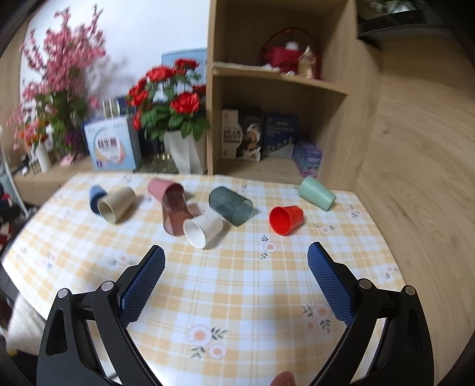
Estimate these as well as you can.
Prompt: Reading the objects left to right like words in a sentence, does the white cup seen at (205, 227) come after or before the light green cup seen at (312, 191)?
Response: before

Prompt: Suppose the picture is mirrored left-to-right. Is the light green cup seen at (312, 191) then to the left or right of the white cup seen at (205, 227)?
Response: left

